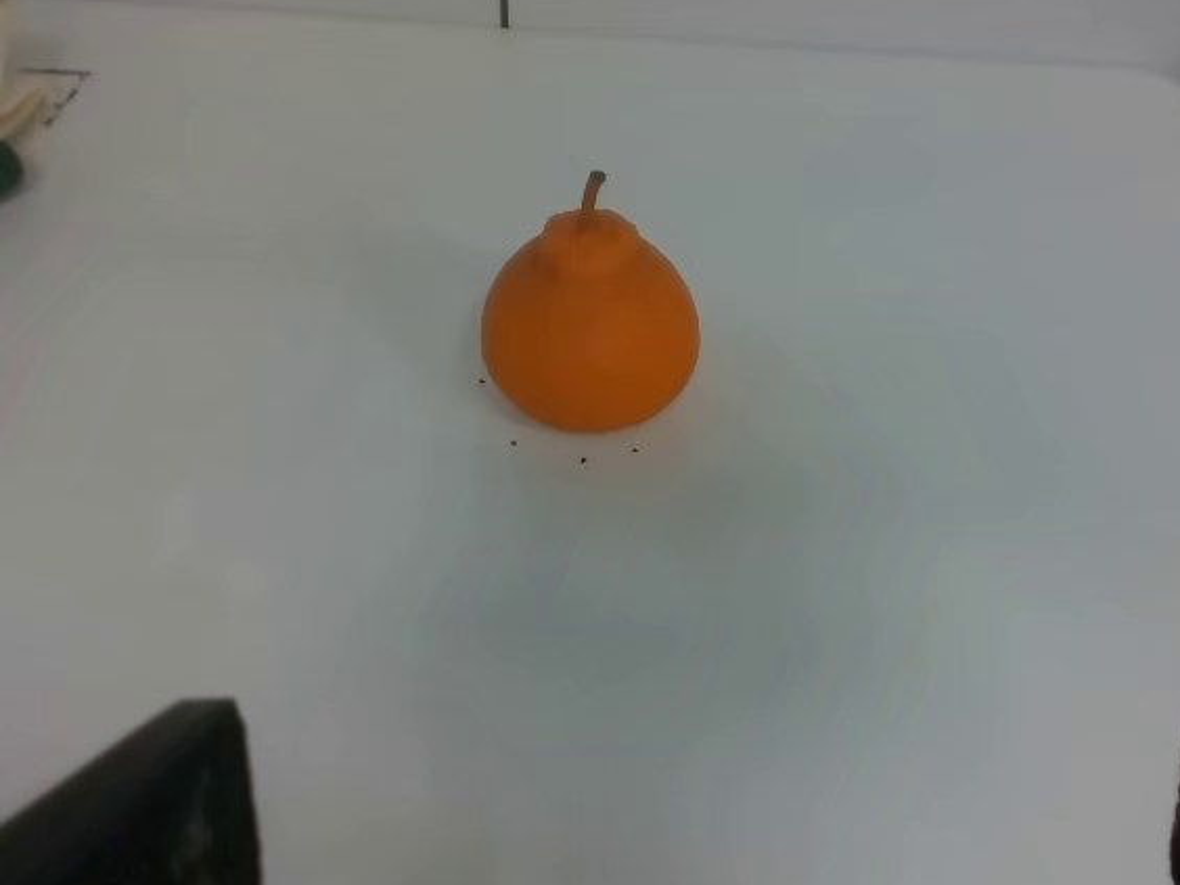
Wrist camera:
What's the distance from my viewpoint to the orange seen at (591,337)? Report lengths in cm. Roughly is fine.
Answer:
43 cm
Exceeds 4 cm in width: the orange seen at (591,337)? Write 1 for yes and 0 for no.
Answer:
1
